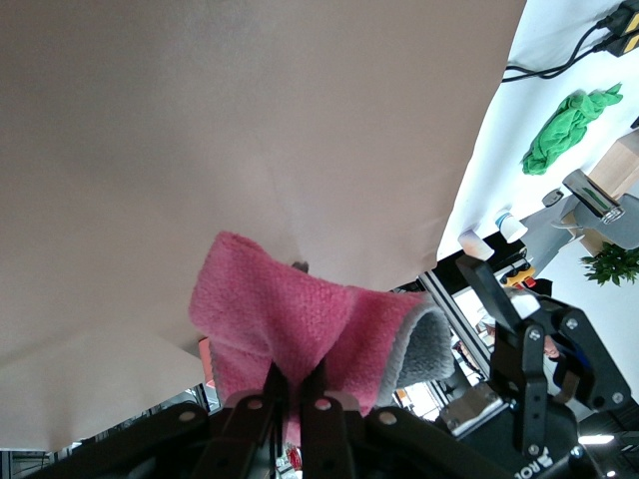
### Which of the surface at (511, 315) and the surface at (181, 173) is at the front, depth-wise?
The surface at (511, 315)

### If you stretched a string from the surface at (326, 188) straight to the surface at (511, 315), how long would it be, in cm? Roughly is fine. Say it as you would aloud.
Forty-one centimetres

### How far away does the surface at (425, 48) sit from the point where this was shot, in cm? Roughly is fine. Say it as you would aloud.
Fifty centimetres

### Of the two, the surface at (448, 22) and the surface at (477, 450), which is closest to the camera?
The surface at (477, 450)

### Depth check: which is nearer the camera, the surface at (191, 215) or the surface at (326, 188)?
The surface at (191, 215)

